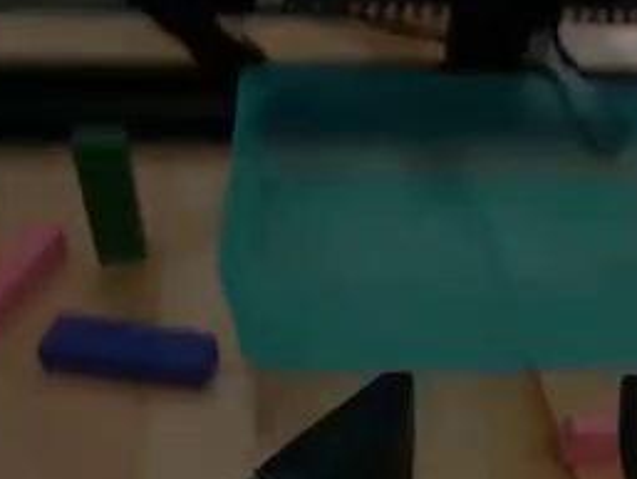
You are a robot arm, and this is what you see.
i need the depth for pixel column 318, row 346
Roughly is fine. Answer: 38cm
i need the depth for the green tray located at column 477, row 222
Roughly is fine. Answer: 48cm
i need the depth for the pink block located at column 583, row 440
Roughly is fine. Answer: 34cm
i need the depth for pixel column 251, row 165
Roughly is fine. Answer: 45cm
